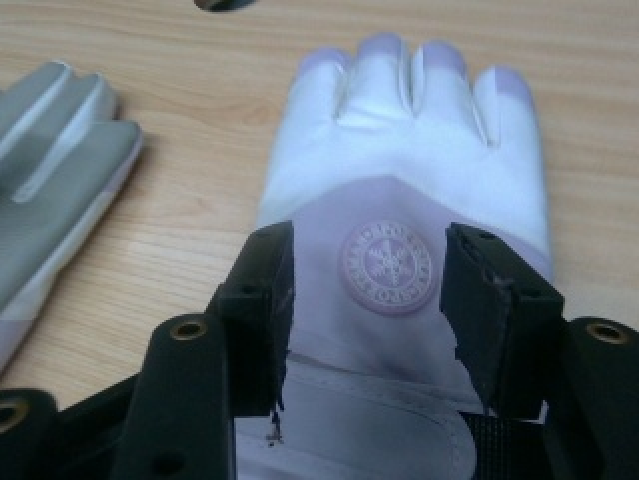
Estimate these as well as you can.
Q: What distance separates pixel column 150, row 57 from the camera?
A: ~260 mm
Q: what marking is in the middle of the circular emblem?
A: It has a snowflake-like star design in the middle.
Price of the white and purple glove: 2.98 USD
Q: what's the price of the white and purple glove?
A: 2.98 USD
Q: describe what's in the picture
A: A white and purple glove lies on a light wood surface between black gripper jaws, with part of another glove at the left.
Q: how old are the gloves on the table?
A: Can't tell from the photo.
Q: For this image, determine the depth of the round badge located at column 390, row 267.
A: ~133 mm
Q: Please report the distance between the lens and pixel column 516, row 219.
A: ~142 mm
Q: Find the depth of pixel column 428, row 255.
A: ~135 mm
